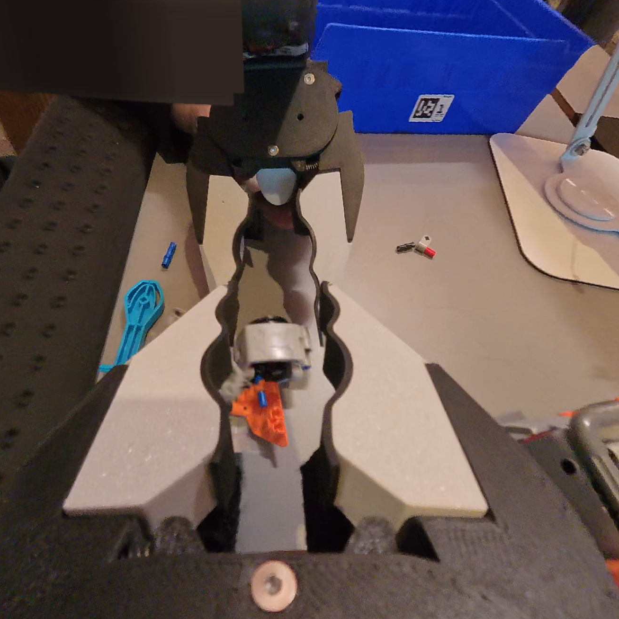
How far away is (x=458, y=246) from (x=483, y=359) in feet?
0.376

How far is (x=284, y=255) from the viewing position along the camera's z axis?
0.315 m

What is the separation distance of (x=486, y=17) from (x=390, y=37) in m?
0.272

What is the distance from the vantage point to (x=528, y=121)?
52.2 cm

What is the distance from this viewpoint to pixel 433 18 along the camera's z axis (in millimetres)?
538

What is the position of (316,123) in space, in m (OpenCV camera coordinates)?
(0.002, -0.103, 0.217)

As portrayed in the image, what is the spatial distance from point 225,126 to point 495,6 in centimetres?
49.2

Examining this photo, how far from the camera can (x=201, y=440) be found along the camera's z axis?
0.233 ft

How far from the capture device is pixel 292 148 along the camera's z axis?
217mm

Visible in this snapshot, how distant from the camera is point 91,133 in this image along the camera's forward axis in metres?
0.323

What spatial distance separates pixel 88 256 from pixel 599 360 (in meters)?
0.387

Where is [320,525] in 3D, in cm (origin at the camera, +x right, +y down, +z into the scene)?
(0.5, 11.9, 20.6)

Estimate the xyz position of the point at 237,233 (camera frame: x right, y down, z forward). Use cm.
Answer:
(-4.4, -4.5, 22.4)

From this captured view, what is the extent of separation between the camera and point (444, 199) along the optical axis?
15.60 inches

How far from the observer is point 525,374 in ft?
0.961

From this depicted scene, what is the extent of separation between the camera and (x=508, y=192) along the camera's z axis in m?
0.417
